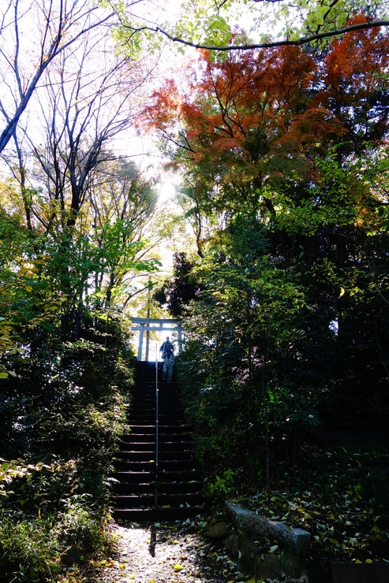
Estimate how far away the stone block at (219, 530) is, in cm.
406.6
